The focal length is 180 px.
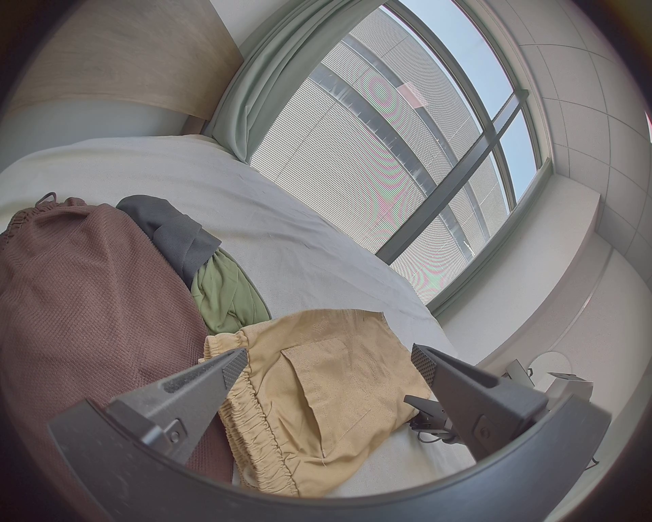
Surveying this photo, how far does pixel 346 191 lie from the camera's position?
1194 mm

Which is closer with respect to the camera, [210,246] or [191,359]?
[191,359]

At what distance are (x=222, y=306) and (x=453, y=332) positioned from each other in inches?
90.74

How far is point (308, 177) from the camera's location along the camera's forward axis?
1.080 meters

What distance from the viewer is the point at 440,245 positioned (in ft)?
5.009

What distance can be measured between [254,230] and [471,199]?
6.158ft

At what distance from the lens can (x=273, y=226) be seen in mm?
477

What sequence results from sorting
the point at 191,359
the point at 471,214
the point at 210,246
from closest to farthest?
the point at 191,359, the point at 210,246, the point at 471,214

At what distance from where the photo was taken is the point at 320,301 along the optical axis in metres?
0.369

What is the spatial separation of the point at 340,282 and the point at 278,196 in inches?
20.15

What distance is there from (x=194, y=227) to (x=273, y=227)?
28.0 cm

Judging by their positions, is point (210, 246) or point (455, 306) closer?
point (210, 246)

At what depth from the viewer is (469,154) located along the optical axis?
1112 mm

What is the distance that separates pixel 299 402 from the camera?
144mm

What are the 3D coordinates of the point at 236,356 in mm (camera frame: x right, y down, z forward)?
(-46, 49, 78)

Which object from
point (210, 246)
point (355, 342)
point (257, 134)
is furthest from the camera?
point (257, 134)

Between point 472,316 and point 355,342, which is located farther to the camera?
point 472,316

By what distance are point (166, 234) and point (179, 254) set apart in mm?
29

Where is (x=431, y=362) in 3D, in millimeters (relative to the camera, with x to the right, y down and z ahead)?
(52, 49, 71)

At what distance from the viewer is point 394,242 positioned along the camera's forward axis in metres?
1.474

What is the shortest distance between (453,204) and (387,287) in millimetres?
1152

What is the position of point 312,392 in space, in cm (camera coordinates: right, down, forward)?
(-1.4, 13.6, 15.8)

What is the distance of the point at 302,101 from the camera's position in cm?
79.7
